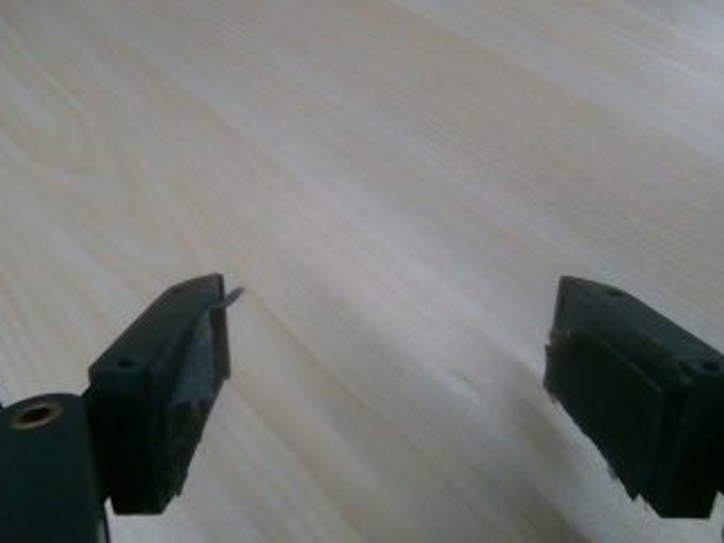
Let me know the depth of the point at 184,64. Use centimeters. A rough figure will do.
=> 20
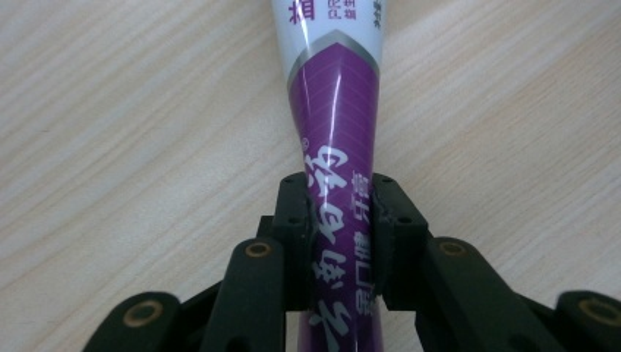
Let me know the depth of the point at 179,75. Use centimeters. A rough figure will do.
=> 13
